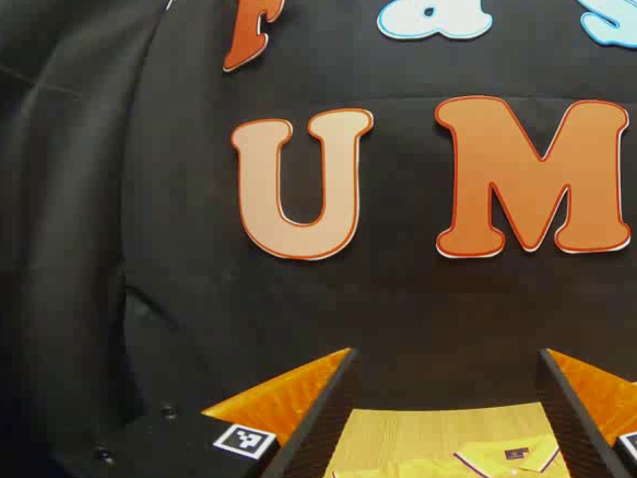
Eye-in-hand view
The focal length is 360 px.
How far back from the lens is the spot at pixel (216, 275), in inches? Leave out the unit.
28.6
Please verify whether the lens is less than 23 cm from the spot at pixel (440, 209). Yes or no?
no
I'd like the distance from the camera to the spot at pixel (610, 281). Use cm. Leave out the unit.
47.4
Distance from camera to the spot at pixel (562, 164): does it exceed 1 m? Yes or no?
no
